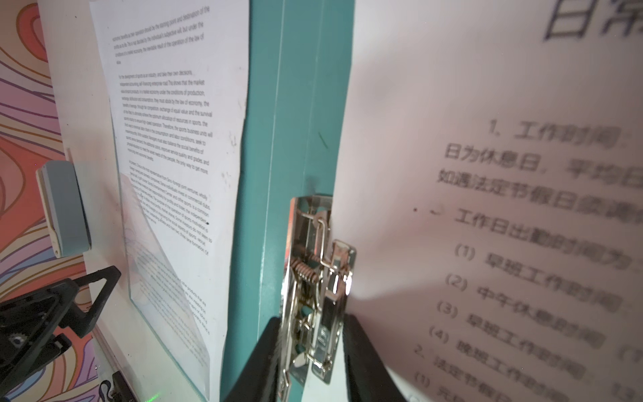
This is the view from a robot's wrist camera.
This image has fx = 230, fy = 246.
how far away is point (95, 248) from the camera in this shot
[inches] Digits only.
15.3
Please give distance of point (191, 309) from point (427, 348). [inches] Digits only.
7.2
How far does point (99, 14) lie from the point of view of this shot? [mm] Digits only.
214
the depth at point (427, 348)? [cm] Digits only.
7.9
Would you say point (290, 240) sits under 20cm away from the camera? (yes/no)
yes
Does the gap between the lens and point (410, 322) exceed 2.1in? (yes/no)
yes
